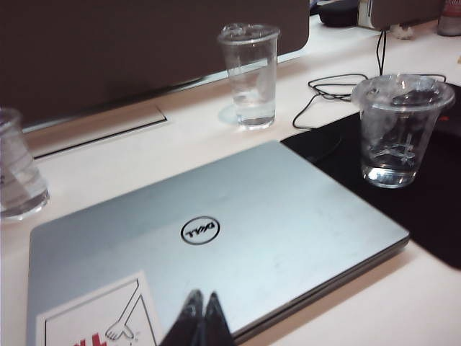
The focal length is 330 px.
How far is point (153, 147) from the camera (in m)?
0.537
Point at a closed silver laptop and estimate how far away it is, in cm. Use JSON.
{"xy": [238, 216], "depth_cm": 34.3}
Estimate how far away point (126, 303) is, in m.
0.273
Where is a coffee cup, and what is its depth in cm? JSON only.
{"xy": [400, 130], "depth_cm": 32.7}
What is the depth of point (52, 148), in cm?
58.0
